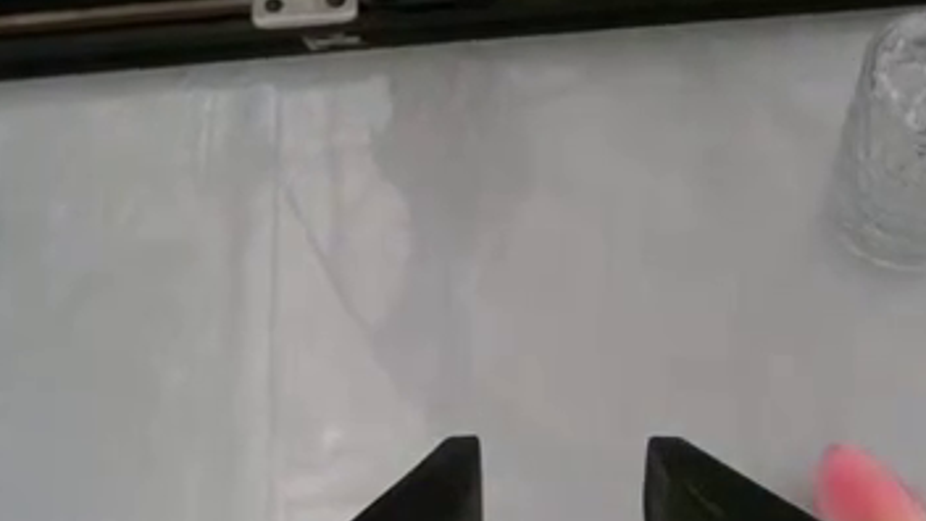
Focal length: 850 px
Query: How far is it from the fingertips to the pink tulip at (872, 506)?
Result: The fingertips are 7.3 inches from the pink tulip at (872, 506).
